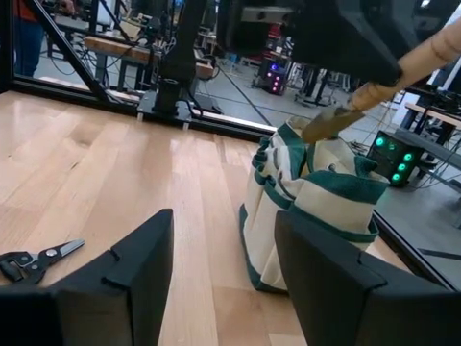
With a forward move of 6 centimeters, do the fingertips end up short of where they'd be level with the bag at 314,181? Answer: yes
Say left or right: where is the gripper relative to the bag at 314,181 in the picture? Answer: left
